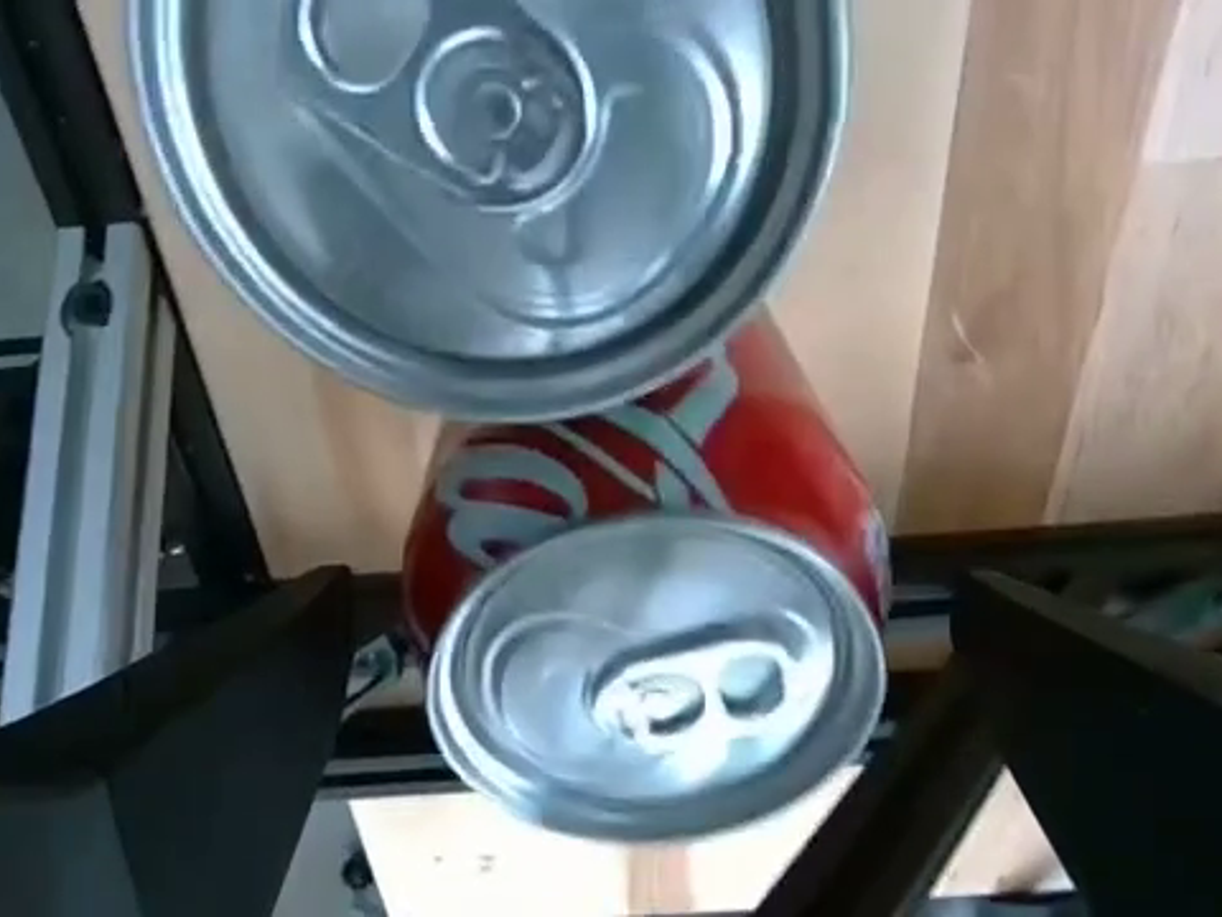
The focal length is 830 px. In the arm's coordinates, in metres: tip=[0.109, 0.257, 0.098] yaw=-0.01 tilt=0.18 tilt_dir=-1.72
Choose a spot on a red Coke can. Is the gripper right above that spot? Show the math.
Red Coke can: at (647, 559)
Going straight down, the gripper lands at: (678, 597)
Offset right in the picture ≈ -0.004 m
Offset up in the picture ≈ 0.014 m
Picture right, in the arm's axes = (cos(yaw), sin(yaw)) = (cos(-0.01), sin(-0.01)) = (1.000, -0.010)
Picture up, in the arm's axes = (-sin(yaw), cos(yaw)) = (0.010, 1.000)
Move = offset right · picture right + offset up · picture up = -0.004 · (1.000, -0.010) + 0.014 · (0.010, 1.000) = (-0.004, 0.014) m
Goal = tip + move = (0.109, 0.257) + (-0.004, 0.014) = (0.105, 0.271) m
Distance to move = √((-0.004)² + 0.014²) = 0.015 m
Lined up (within 0.02 m)? 0.015 < 0.02, so yes
